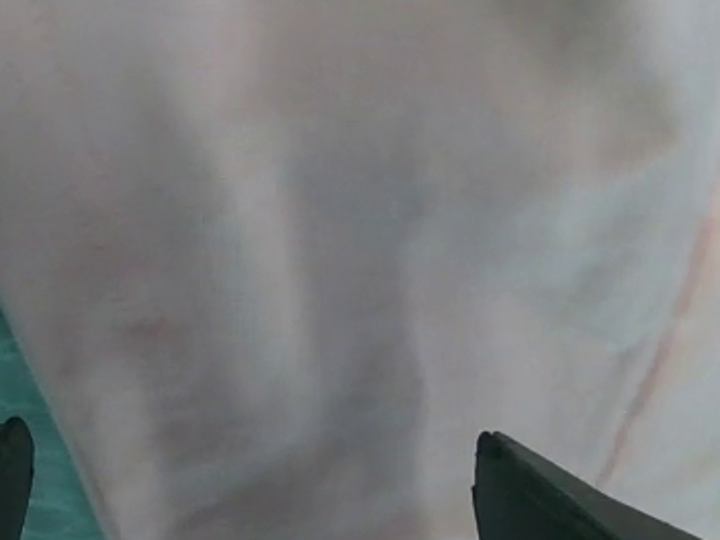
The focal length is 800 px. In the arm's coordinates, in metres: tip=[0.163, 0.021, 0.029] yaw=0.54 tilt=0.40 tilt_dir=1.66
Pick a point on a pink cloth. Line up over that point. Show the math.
Pink cloth: pixel (350, 162)
Spot straight below the gripper: (232, 370)
Offset right in the picture ≈ 0.025 m
Offset up in the picture ≈ 0.045 m
Picture right, in the arm's axes = (cos(yaw), sin(yaw)) = (cos(0.54), sin(0.54)) = (0.858, 0.514)
Picture up, in the arm's axes = (-sin(yaw), cos(yaw)) = (-0.514, 0.858)
Move = offset right × picture right + offset up × picture up = 0.025 × (0.858, 0.514) + 0.045 × (-0.514, 0.858) = (-0.002, 0.051) m
Target = tip + move = (0.163, 0.021) + (-0.002, 0.051) = (0.161, 0.072) m
Distance to move = √((-0.002)² + 0.051²) = 0.051 m
Lined up before moving (within 0.02 m)? 0.051 ≥ 0.02, so no
